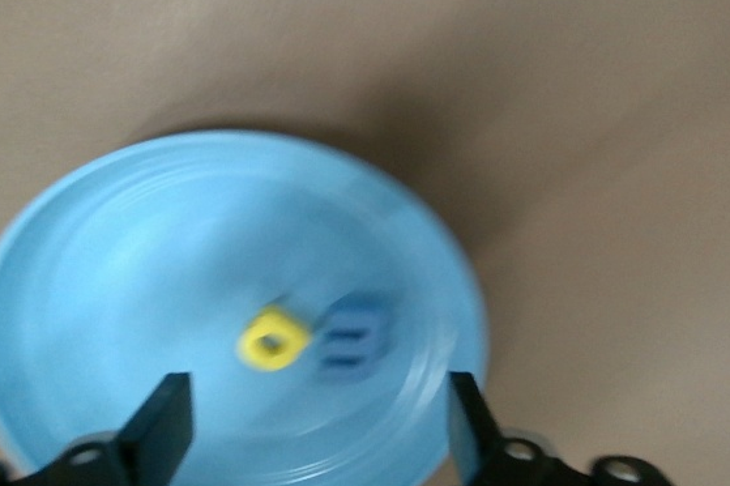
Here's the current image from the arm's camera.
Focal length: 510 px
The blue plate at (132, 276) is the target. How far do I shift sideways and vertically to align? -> 79mm to the left, then 27mm up
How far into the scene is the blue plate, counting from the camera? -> About 204mm
